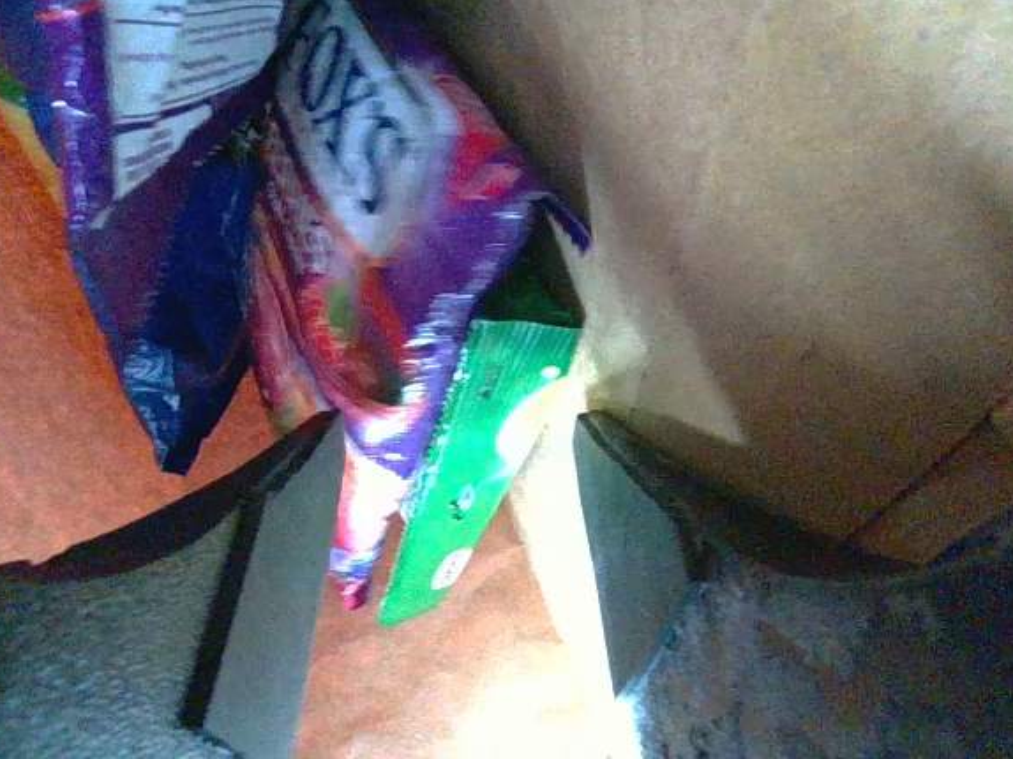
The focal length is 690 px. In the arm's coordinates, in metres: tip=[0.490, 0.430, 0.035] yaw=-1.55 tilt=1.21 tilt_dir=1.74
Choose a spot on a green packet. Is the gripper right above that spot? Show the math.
Green packet: at (475, 461)
Where the gripper would land: (460, 429)
Gap right in the picture ≈ 0.001 m
Gap up in the picture ≈ -0.019 m
Picture right, in the arm's axes = (cos(yaw), sin(yaw)) = (cos(-1.55), sin(-1.55)) = (0.021, -1.000)
Picture up, in the arm's axes = (-sin(yaw), cos(yaw)) = (1.000, 0.021)
Move = gap right * picture right + gap up * picture up = 0.001 * (0.021, -1.000) + (-0.019) * (1.000, 0.021) = (-0.019, -0.001) m
Target = tip + move = (0.490, 0.430) + (-0.019, -0.001) = (0.471, 0.429) m
Distance to move = sqrt((-0.019)^2 + (-0.001)^2) = 0.019 m
Lined up (within 0.02 m)? 0.019 < 0.02, so yes
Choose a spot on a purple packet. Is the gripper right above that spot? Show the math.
Purple packet: at (406, 212)
Where the gripper would land: (460, 429)
Gap right in the picture ≈ -0.026 m
Gap up in the picture ≈ 0.041 m
Picture right, in the arm's axes = (cos(yaw), sin(yaw)) = (cos(-1.55), sin(-1.55)) = (0.021, -1.000)
Picture up, in the arm's axes = (-sin(yaw), cos(yaw)) = (1.000, 0.021)
Move = gap right * picture right + gap up * picture up = -0.026 * (0.021, -1.000) + 0.041 * (1.000, 0.021) = (0.040, 0.027) m
Target = tip + move = (0.490, 0.430) + (0.040, 0.027) = (0.530, 0.457) m
Distance to move = sqrt(0.040^2 + 0.027^2) = 0.048 m
Lined up (within 0.02 m)? 0.048 >= 0.02, so no
